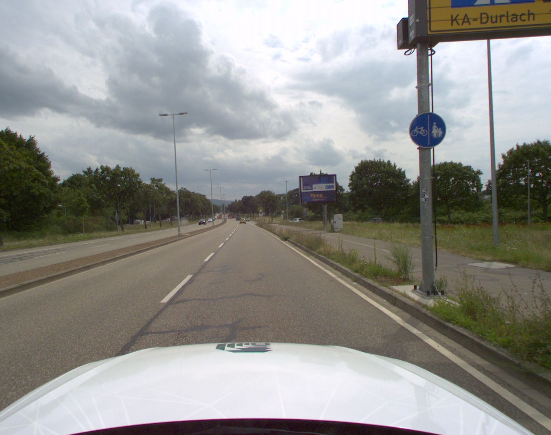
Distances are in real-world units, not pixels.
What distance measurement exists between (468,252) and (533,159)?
47916 millimetres

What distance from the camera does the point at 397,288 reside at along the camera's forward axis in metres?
6.49

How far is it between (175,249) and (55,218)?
3504 centimetres

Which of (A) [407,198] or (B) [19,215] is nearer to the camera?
(B) [19,215]

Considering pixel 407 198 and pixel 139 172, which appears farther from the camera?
pixel 407 198

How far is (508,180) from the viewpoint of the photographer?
51.9 m

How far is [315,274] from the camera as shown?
29.2 ft

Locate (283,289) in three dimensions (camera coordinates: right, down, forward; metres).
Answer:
(0.13, 1.50, 7.11)

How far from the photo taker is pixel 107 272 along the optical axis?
363 inches

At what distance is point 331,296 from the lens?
21.6 ft

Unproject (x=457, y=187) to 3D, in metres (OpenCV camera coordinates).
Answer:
(27.23, -4.55, 54.07)

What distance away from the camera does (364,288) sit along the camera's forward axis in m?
7.29

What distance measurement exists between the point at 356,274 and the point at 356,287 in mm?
876

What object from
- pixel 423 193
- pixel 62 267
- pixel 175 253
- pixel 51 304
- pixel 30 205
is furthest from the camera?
pixel 423 193

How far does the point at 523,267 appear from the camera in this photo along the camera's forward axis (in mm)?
9777

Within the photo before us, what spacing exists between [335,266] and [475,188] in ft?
178

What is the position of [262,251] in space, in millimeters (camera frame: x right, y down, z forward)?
(-679, 1503, 14937)

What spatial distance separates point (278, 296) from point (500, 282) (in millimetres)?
4771

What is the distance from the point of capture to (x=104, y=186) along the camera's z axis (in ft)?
147

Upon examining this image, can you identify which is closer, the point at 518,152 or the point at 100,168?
the point at 100,168

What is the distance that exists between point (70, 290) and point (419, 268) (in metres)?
8.33

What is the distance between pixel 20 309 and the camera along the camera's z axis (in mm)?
5292

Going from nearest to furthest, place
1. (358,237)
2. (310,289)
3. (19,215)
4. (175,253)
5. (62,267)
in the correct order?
(310,289) → (62,267) → (175,253) → (358,237) → (19,215)
